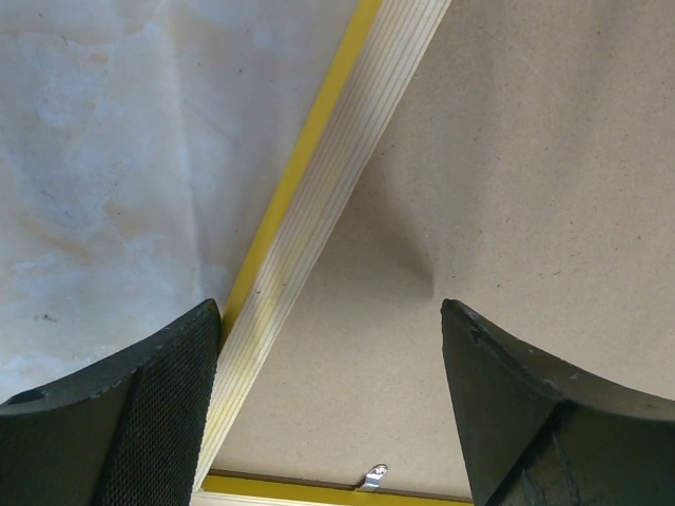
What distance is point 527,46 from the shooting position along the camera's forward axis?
128 mm

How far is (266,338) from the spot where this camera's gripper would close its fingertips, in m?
0.02

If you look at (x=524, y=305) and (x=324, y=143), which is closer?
(x=324, y=143)

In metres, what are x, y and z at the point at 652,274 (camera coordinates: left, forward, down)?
(-0.124, 0.180, 0.009)

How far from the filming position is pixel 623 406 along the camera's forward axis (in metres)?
0.07

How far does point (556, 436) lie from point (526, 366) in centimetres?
1.9

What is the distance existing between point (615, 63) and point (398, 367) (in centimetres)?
12.7

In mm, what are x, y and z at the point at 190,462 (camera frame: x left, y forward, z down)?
(37, 115, 53)

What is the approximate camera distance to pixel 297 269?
0.14m

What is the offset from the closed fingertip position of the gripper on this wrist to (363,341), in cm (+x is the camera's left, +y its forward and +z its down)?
(-1.1, 2.4, 1.4)

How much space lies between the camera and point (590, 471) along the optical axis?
0.06 m

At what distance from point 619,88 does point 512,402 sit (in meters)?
0.11

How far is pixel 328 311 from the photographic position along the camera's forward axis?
0.538 feet

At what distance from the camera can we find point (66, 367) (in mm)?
159

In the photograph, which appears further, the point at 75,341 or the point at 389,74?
the point at 75,341

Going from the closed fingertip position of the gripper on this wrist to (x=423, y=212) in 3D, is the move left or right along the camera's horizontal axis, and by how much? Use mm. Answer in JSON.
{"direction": "right", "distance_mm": 30}

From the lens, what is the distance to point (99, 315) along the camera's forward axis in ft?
0.49

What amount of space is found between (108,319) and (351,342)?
86mm

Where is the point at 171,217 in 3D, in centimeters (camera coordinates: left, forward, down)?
(5.0, 13.8, -1.1)

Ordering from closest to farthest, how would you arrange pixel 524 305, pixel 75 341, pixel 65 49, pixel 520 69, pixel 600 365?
1. pixel 65 49
2. pixel 520 69
3. pixel 75 341
4. pixel 524 305
5. pixel 600 365

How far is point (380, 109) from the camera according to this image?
0.12 metres

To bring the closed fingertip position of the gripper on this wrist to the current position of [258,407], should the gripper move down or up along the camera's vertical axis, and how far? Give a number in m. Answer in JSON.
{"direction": "down", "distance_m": 0.042}

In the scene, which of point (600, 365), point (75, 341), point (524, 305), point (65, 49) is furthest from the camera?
point (600, 365)

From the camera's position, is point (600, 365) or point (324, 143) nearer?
point (324, 143)

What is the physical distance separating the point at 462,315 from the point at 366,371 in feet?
0.21

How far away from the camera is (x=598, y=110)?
14.1 centimetres

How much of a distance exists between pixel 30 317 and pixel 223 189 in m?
0.08
